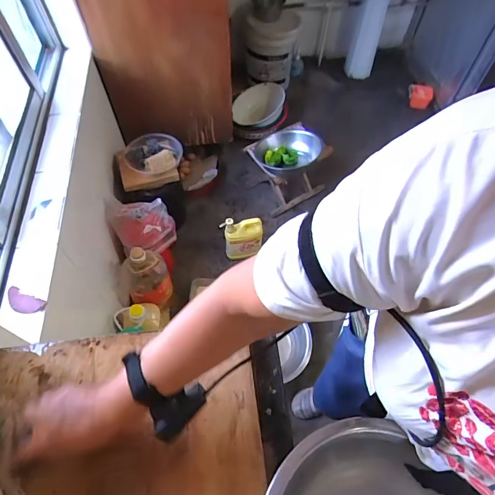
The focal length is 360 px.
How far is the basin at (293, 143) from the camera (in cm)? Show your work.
Edge pixels: (253, 152), (324, 146)
Real size ≈ 28.8 cm
Size in the image = √((324 − 253)² + (152 − 146)²) = 71 px
Depth = focal length × real size ÷ size in the image = 360 × 28.8 ÷ 71 = 146.0 cm
